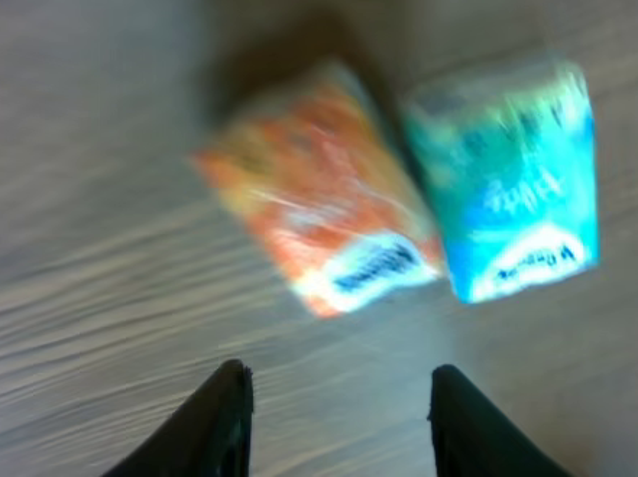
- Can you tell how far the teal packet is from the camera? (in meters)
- 0.133 metres.
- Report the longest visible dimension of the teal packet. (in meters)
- Probably 0.076 metres.
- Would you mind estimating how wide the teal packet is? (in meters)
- That'd be about 0.051 metres.
